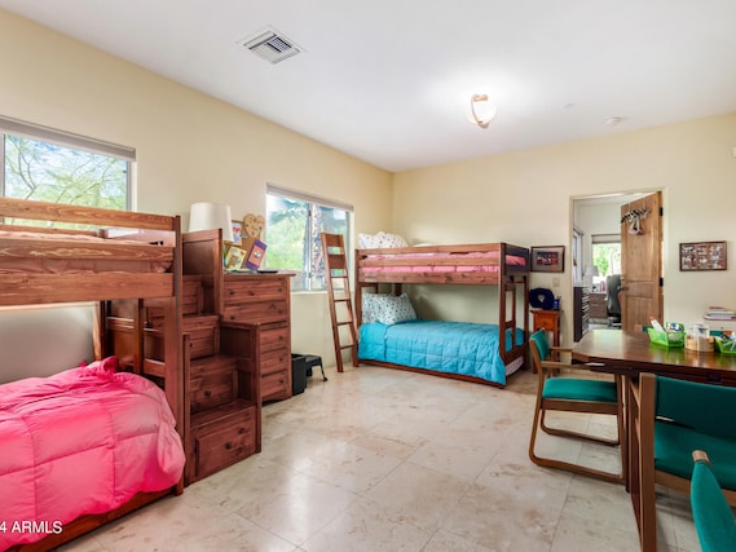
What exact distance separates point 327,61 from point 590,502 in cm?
329

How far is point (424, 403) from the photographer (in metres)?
3.46

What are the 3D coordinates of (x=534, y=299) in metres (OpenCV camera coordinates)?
(2.11, 0.29, 4.67)

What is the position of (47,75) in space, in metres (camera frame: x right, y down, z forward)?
(-2.08, -1.30, 2.56)

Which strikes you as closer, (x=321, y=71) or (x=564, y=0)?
(x=564, y=0)

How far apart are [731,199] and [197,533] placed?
16.8 ft

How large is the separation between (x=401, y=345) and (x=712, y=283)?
329 cm

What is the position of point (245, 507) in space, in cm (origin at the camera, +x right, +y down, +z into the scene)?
(-63, 119, 198)

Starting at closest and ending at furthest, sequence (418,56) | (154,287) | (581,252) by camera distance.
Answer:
(154,287), (418,56), (581,252)

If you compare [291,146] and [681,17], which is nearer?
[681,17]

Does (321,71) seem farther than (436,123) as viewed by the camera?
No

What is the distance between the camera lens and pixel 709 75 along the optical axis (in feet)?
9.53

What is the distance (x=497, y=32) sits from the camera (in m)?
2.46

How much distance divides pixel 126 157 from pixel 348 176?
2684mm

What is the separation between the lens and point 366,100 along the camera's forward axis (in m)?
3.47

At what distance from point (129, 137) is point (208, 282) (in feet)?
4.17

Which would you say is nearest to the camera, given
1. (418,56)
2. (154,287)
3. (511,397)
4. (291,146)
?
(154,287)

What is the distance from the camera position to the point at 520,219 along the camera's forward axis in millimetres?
4817

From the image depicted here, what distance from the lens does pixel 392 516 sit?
6.14ft

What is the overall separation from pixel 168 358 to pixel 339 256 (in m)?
2.69

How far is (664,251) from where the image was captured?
396cm

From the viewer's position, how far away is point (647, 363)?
169 centimetres

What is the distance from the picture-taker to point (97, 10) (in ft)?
7.79
